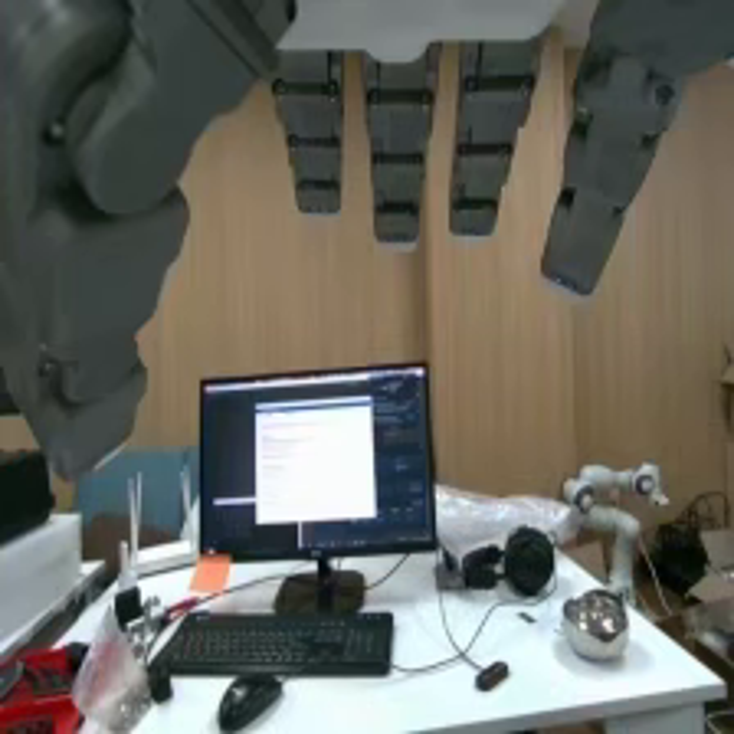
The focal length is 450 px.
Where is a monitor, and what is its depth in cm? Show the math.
Pixel: (319, 466)
Endpoints: (201, 484), (430, 471)
Span in the image = sqrt((430 - 201)^2 + (484 - 471)^2) = 229 px
Physical span ≈ 52.7 cm
Distance = focal length * physical span / span in the image = 450 * 52.7 / 229 = 103.6 cm
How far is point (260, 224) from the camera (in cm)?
272.7
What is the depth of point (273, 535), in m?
1.013
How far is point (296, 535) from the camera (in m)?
1.011
